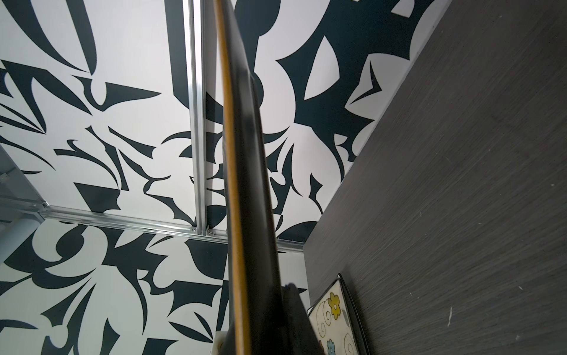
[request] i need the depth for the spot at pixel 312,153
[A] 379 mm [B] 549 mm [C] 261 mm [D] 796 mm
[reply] B
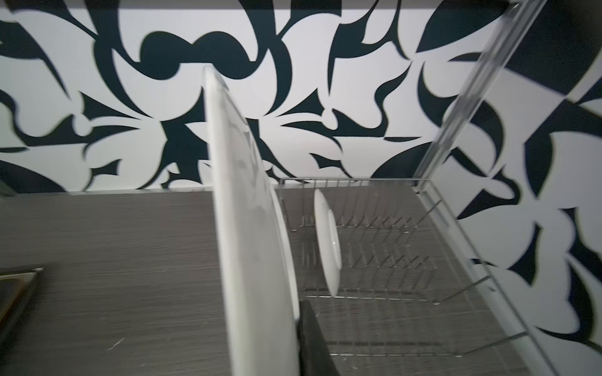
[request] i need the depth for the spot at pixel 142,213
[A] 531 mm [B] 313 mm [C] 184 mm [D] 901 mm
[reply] A
